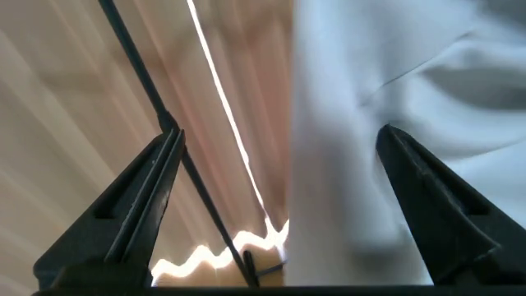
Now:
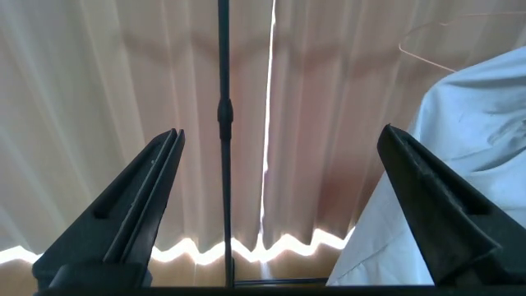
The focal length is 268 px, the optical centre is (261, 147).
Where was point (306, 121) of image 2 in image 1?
[269, 98]
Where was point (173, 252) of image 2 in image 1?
[190, 263]
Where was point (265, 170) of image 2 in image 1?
[246, 160]
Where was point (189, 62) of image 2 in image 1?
[123, 80]
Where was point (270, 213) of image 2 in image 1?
[268, 198]
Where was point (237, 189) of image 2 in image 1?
[227, 186]
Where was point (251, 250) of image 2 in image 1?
[263, 237]
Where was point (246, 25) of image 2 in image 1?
[164, 21]
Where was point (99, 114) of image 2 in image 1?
[57, 162]
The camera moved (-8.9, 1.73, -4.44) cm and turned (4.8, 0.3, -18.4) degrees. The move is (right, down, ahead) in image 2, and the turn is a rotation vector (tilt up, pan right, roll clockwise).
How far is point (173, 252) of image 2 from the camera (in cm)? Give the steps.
In image 1: (190, 263)
Lens distortion: small
Corrected for the turn = (190, 263) rotated by (-4.8, -0.3, 18.4) degrees = (148, 260)
Disparity in x = 148 − 173 = -25 px
Pixels from centre = 148 − 261 = -113 px
Depth = (focal length × move right − pixels from centre × move ahead) / disparity = (268 × (-8.9) − (-113) × (-4.44)) / (-25) = (-2385.2 − 501.72) / (-25) = -2886.92 / (-25) = 115.5 cm
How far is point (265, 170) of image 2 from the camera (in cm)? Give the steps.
In image 1: (246, 160)
Lens distortion: small
Corrected for the turn = (246, 160) rotated by (-4.8, -0.3, 18.4) degrees = (238, 177)
Disparity in x = 238 − 265 = -27 px
Pixels from centre = 238 − 261 = -23 px
Depth = (focal length × move right − pixels from centre × move ahead) / disparity = (268 × (-8.9) − (-23) × (-4.44)) / (-27) = (-2385.2 − 102.12) / (-27) = -2487.32 / (-27) = 92.1 cm
